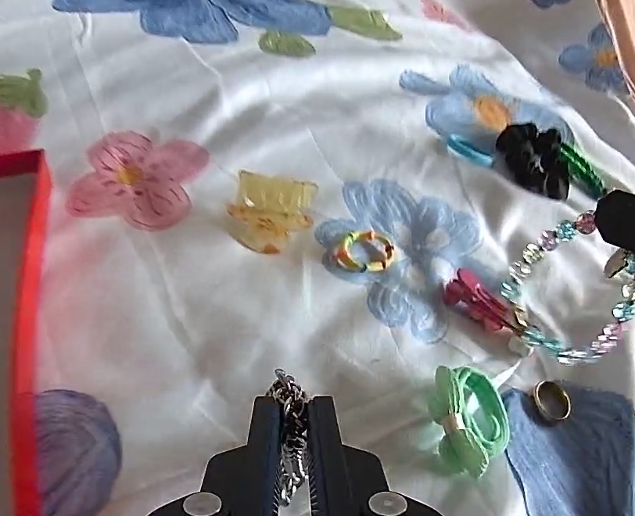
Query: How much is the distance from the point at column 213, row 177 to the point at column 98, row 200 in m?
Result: Approx. 0.066 metres
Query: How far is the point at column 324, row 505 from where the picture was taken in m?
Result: Approx. 0.081 metres
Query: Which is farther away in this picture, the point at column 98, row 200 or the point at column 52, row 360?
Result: The point at column 98, row 200
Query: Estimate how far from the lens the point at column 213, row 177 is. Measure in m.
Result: Approx. 0.267 metres
